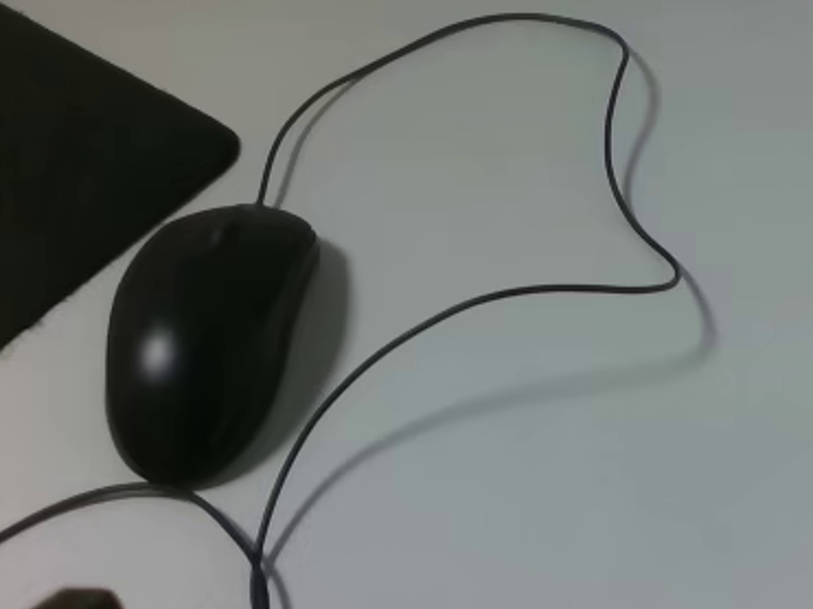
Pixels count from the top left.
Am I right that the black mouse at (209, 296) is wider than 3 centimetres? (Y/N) Y
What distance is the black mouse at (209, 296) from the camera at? approximately 449 millimetres
